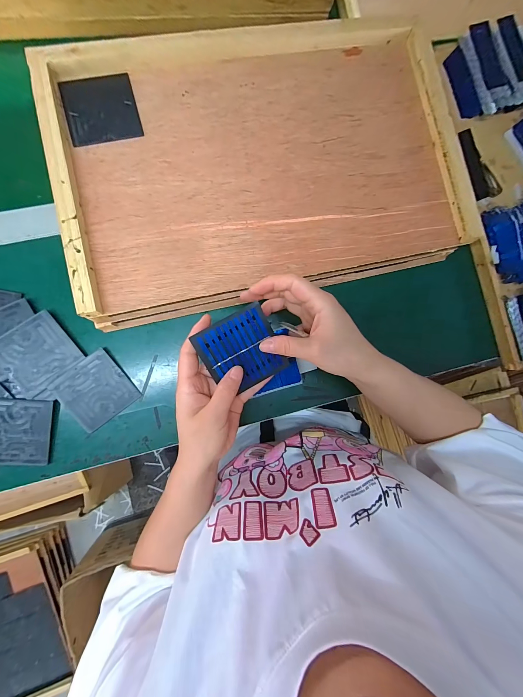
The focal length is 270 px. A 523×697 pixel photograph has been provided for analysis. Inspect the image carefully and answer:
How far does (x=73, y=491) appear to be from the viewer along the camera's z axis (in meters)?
0.772

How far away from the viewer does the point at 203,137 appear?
0.327 metres

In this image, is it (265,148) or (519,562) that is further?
(265,148)

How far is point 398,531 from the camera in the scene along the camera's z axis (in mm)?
226

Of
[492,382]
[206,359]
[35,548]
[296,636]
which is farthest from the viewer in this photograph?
[35,548]

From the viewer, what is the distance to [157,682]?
0.646 feet

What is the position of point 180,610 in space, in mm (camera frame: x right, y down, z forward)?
(-70, 223, 231)

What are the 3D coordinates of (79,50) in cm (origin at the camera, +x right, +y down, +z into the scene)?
(-20.4, -33.4, 30.3)

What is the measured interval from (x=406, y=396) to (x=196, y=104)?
425 mm

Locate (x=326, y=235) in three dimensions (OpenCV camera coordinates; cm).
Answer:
(8.0, -13.8, 33.2)

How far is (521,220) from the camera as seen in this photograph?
373 mm

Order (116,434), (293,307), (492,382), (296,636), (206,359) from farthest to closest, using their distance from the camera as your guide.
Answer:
(492,382) > (116,434) > (293,307) > (206,359) > (296,636)

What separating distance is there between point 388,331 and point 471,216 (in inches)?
6.88

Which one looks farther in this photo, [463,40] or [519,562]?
[463,40]

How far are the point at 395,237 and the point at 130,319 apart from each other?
1.121ft

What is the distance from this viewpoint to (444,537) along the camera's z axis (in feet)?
0.705

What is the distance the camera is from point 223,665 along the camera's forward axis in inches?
7.33

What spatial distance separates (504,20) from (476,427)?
1.883 feet

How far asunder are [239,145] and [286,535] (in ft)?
1.421

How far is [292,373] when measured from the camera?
0.353 metres

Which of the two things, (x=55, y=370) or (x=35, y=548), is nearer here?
(x=55, y=370)

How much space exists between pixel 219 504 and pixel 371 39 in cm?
60.6

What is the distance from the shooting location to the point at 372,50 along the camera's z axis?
355 mm
